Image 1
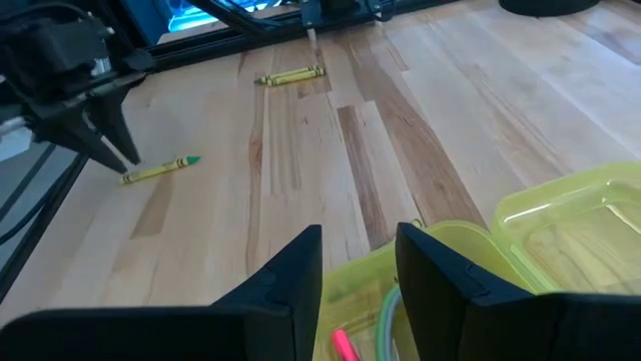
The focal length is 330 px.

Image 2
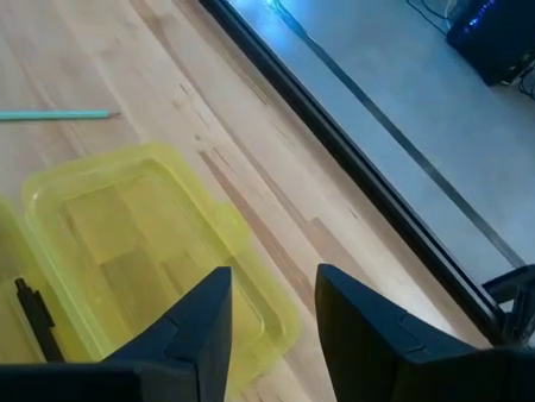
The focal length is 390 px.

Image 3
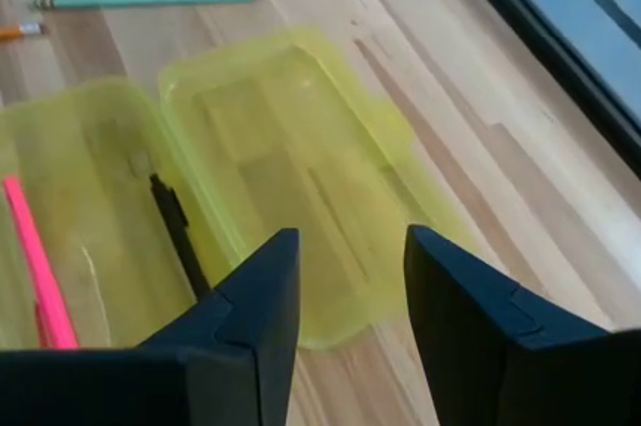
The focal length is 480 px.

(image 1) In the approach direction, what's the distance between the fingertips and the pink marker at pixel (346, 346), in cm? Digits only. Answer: 5.0
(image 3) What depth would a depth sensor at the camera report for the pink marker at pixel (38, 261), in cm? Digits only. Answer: 28.8
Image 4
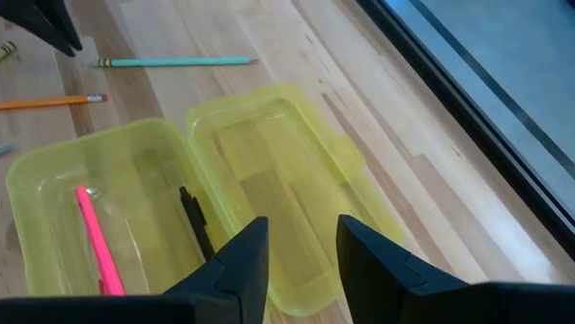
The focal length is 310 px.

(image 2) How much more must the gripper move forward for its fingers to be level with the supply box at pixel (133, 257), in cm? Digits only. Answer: 18.2
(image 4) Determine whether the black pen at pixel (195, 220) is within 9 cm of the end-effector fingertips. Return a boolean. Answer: false
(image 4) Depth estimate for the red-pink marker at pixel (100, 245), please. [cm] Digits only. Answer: 26.1
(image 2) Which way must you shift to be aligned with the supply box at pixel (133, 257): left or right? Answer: left
